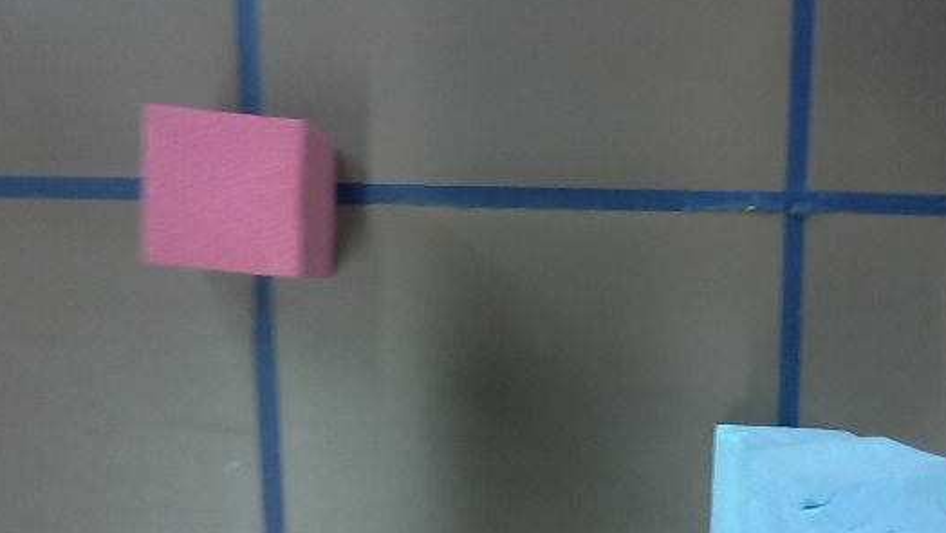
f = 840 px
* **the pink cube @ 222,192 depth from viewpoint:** 34.4cm
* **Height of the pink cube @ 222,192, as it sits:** 7.3cm
